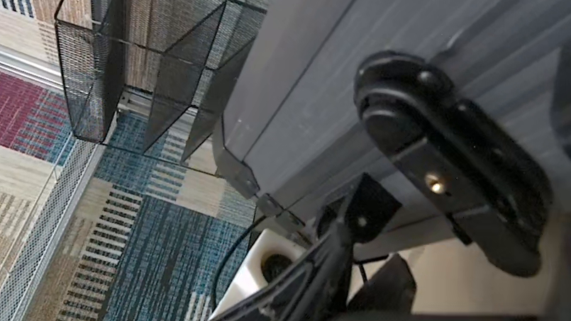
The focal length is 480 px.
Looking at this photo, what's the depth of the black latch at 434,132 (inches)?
4.2 in
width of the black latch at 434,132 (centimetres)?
2.3 cm
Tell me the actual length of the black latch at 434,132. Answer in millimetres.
60 mm
